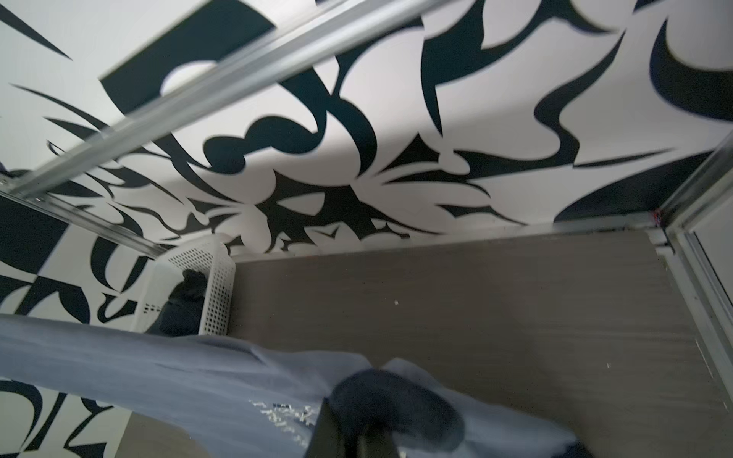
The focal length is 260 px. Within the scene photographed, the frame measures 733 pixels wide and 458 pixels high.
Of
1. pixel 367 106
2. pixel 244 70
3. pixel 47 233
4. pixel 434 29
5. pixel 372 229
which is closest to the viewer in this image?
pixel 434 29

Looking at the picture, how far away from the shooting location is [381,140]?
355 millimetres

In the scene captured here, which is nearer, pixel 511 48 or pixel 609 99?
pixel 511 48

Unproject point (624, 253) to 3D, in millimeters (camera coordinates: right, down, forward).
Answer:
(425, 33, 400)

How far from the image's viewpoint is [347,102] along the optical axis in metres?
0.312

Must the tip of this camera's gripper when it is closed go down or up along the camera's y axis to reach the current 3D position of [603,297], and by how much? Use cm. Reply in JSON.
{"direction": "down", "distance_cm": 4.4}

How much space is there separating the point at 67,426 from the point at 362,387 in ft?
3.147

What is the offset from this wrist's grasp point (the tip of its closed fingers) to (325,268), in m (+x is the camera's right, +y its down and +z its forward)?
(-0.062, 0.034, 0.528)

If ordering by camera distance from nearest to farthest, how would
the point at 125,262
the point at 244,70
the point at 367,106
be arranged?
the point at 244,70
the point at 367,106
the point at 125,262

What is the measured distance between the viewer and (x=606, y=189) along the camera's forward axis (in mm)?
378

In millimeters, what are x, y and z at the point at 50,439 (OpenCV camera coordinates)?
(-700, 454, 593)

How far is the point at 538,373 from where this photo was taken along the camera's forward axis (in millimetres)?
378

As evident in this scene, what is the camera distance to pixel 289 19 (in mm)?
240

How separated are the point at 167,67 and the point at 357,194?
301 millimetres

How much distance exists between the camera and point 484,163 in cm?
36.9

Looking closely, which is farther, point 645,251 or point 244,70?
point 645,251

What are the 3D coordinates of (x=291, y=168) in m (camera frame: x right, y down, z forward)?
(-0.100, -0.098, 0.427)

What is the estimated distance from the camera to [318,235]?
611mm

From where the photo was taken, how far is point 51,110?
1.210 ft

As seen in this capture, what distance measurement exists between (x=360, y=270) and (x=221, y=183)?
32.8 centimetres

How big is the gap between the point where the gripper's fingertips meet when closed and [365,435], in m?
0.027

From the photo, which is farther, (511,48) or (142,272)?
(142,272)

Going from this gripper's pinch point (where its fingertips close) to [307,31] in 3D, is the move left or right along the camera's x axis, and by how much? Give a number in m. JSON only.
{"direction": "left", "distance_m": 0.040}

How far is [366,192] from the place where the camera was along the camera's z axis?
458 millimetres

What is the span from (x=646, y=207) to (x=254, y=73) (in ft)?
1.902

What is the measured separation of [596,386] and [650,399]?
0.051 meters

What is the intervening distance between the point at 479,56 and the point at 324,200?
32.0 cm
